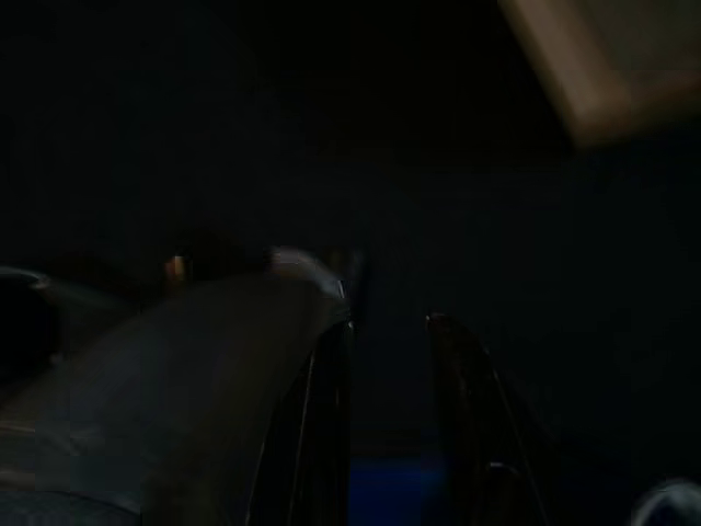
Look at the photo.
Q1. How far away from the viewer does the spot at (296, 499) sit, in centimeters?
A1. 6.3 cm

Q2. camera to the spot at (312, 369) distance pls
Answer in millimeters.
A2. 81 mm

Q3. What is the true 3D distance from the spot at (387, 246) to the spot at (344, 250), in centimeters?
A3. 6.1 cm

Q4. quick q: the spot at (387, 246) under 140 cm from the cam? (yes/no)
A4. yes

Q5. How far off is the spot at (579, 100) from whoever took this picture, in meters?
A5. 0.503 m

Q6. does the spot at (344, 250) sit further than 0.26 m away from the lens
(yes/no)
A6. yes

